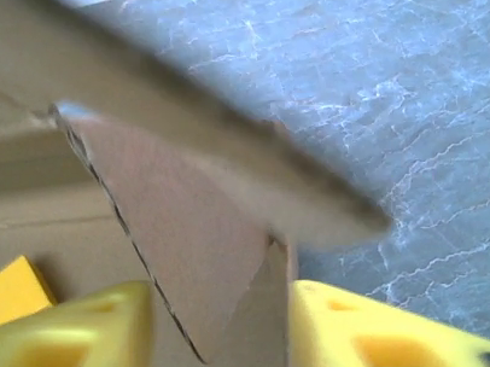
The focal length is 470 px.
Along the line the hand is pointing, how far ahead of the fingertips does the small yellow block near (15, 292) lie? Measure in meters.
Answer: 0.100 meters
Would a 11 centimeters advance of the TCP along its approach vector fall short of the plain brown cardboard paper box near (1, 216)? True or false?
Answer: true
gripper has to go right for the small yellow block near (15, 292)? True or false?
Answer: false
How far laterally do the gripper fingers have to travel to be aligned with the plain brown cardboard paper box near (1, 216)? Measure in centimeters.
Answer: left: 13.3 centimeters
